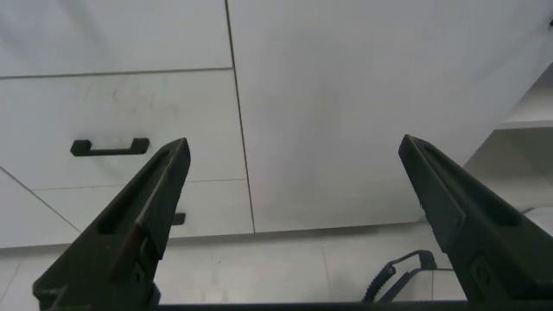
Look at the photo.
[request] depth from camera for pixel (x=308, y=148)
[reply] 17.3in.
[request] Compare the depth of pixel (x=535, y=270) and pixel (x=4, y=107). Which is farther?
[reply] Pixel (x=4, y=107).
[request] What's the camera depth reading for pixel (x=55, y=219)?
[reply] 21.6in.
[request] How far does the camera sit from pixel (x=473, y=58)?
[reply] 13.2in.
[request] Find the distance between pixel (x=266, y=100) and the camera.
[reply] 14.2in.
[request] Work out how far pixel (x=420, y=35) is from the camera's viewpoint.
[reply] 12.0in.
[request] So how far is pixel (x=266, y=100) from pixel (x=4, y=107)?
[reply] 12.5in.
